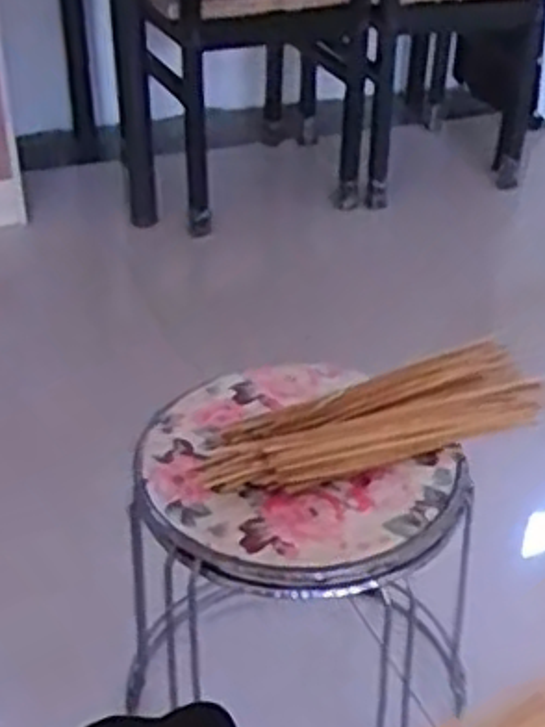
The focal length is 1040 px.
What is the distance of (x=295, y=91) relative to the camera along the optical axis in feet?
9.436

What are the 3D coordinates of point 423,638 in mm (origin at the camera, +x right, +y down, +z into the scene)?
(148, 270, 993)

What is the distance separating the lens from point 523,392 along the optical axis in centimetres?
98.5

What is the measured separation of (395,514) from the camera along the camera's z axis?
865 millimetres

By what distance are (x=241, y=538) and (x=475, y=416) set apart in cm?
25.6

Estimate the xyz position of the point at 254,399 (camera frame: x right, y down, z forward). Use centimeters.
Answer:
(-1.7, 3.7, 103.0)

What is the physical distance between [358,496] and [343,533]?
0.207ft

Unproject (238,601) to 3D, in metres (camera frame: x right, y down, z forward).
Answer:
(-0.042, 0.296, 1.280)

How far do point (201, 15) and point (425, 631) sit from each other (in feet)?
4.900

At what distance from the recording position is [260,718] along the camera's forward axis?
4.565ft

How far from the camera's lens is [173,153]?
2.811 meters

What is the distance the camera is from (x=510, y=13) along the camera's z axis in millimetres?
2429

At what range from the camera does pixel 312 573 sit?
0.818m

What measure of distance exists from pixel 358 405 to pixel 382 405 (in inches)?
0.94

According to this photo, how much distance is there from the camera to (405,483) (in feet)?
2.935

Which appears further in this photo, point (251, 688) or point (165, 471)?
point (251, 688)

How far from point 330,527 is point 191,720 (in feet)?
1.092

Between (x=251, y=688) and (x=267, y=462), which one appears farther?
(x=251, y=688)

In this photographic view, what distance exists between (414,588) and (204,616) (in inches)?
15.20

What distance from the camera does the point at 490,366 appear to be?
3.445 feet
